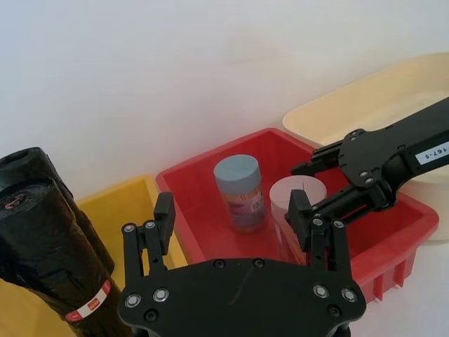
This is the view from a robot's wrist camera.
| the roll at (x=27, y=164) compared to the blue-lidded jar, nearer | the roll |
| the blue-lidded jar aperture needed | 4.4 cm |
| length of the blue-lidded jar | 9.2 cm |
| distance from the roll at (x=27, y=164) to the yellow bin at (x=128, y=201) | 13.8 cm |
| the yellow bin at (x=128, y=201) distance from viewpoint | 35.9 cm |
